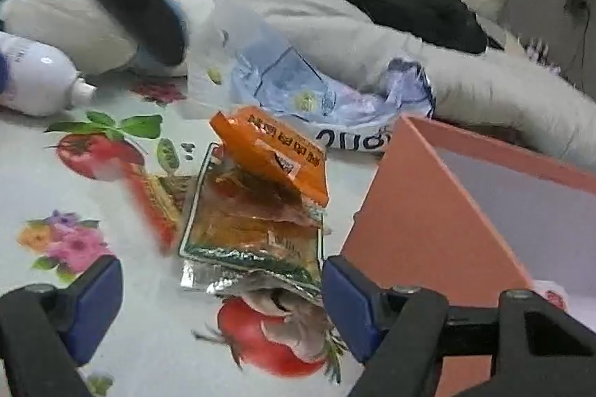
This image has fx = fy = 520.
In standard image pixel coordinates, would the check x(the white bottle at 46,84) > x(the orange packet at 262,144) pass?
Answer: no
Would turning the camera right swing it toward or away from the white bottle at 46,84?
Answer: away from
If a horizontal line swept up the image from its bottom edge, which would it touch first, the white bottle at 46,84 or the orange packet at 262,144?
Answer: the orange packet
If you read the image row by row starting at the top edge, which of the white bottle at 46,84 or the orange packet at 262,144 comes up first?
Answer: the white bottle
